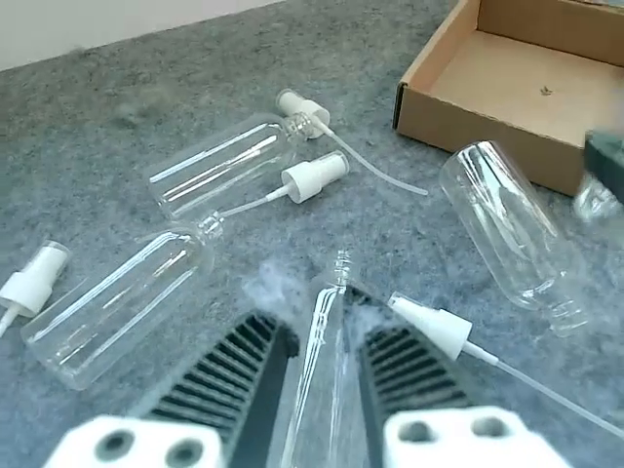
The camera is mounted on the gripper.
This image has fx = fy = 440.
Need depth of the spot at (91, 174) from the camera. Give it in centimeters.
about 31.5 centimeters

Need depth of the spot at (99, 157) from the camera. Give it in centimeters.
about 32.4 centimeters

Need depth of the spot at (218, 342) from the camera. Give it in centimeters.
about 10.6 centimeters

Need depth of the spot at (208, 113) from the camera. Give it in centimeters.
about 34.4 centimeters

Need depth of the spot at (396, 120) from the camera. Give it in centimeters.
about 30.8 centimeters

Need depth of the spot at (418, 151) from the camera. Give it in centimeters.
about 30.7 centimeters

